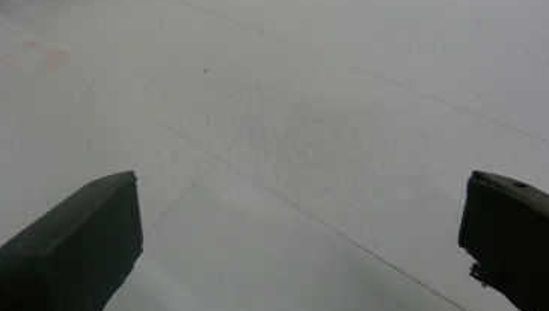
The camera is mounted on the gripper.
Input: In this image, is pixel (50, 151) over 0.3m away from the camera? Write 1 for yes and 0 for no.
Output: 0
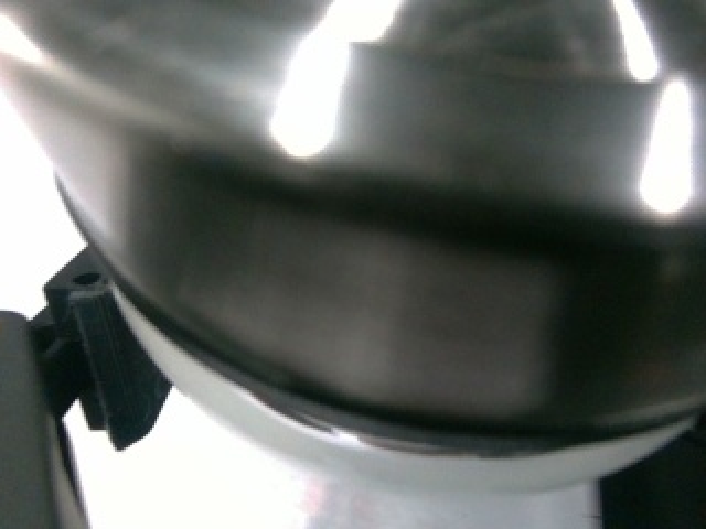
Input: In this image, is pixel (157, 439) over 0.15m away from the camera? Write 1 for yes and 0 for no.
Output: 1
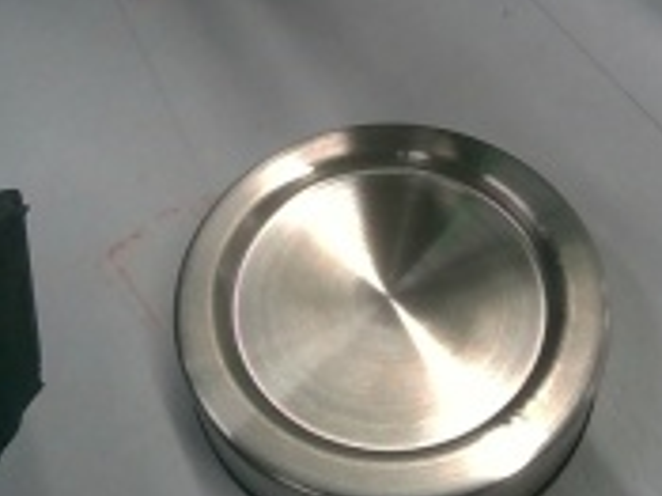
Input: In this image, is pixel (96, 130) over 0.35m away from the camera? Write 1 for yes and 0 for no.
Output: 0
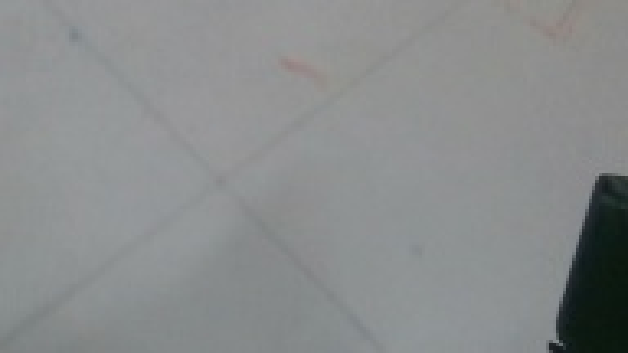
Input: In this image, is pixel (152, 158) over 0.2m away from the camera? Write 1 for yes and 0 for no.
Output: 0
